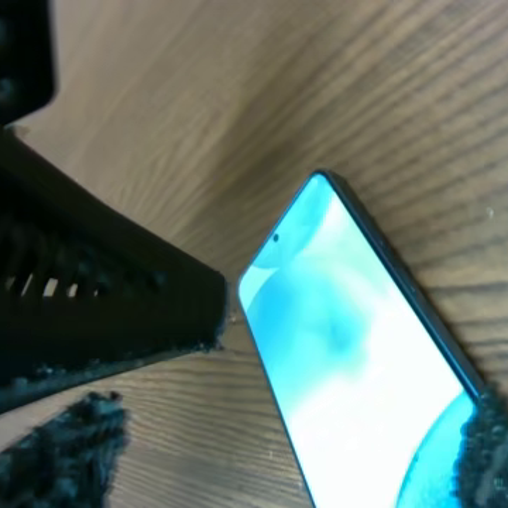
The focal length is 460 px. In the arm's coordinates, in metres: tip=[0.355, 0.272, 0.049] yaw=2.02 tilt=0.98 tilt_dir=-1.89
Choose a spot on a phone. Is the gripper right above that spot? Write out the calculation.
Phone: at (370, 373)
Where the gripper would land: (433, 398)
Error right in the picture ~ -0.022 m
Error up in the picture ~ 0.006 m
Picture right, in the arm's axes = (cos(yaw), sin(yaw)) = (cos(2.02), sin(2.02)) = (-0.434, 0.901)
Picture up, in the arm's axes = (-sin(yaw), cos(yaw)) = (-0.901, -0.434)
Move = error right * picture right + error up * picture up = -0.022 * (-0.434, 0.901) + 0.006 * (-0.901, -0.434) = (0.004, -0.022) m
Target = tip + move = (0.355, 0.272) + (0.004, -0.022) = (0.359, 0.250) m
Distance to move = sqrt(0.004**2 + (-0.022)**2) = 0.022 m
Lined up (within 0.02 m)? 0.022 >= 0.02, so no
